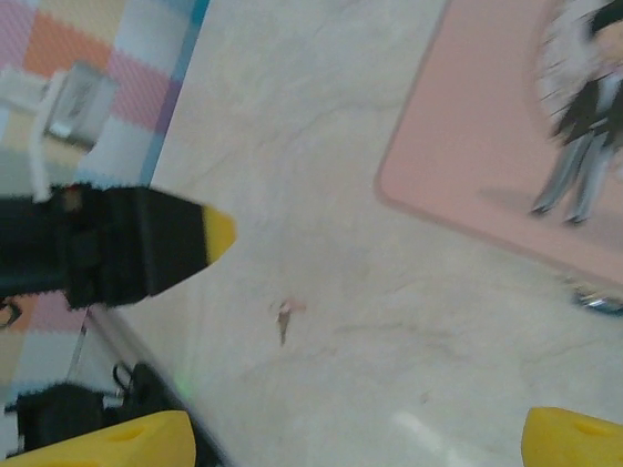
* **horizontal and vertical end effector correction for the cartoon couple at (x=602, y=133):** 100 millimeters to the right and 44 millimeters up
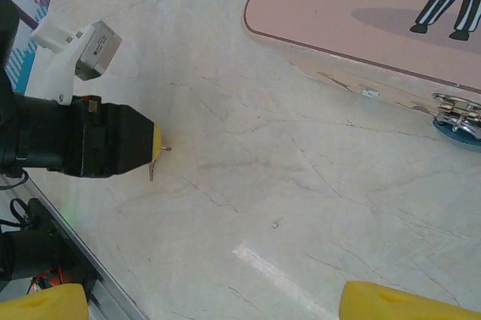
* **horizontal and vertical end effector correction for the cartoon couple:** 93 millimeters to the right and 77 millimeters up
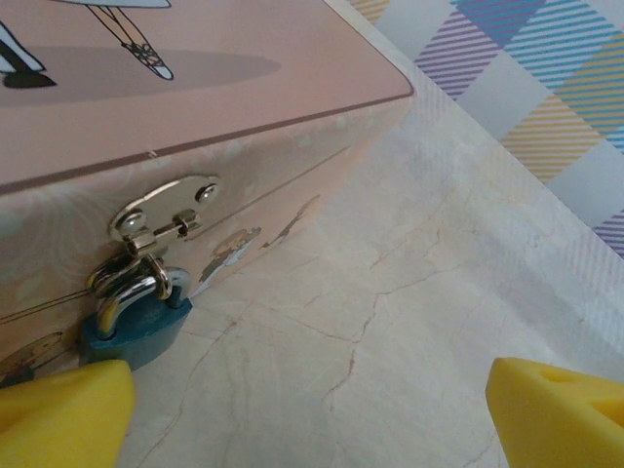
* **horizontal and vertical end effector correction for the padlock at (x=133, y=327):** 42 millimeters to the left and 13 millimeters up
